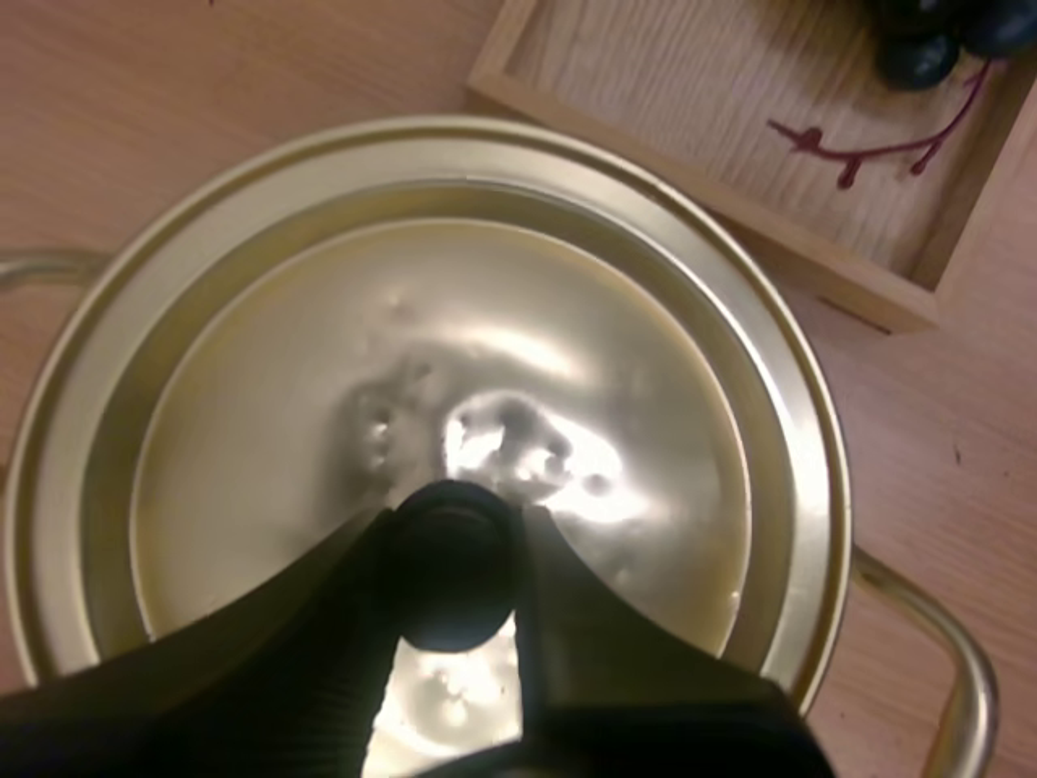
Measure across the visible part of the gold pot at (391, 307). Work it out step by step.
True span ≈ 16.6 cm
Edge pixels: (39, 377), (844, 460)
Apparent span = √((844 - 39)² + (460 - 377)²) = 809 px
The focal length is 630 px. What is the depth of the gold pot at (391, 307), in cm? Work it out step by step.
Distance = focal length · true span / apparent span = 630 · 16.6 / 809 = 12.9 cm
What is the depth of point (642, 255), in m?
0.136
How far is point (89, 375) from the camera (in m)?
0.122
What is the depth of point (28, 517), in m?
0.120
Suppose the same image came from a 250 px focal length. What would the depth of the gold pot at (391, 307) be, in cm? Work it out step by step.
Distance = focal length · true span / apparent span = 250 · 16.6 / 809 = 5.1 cm
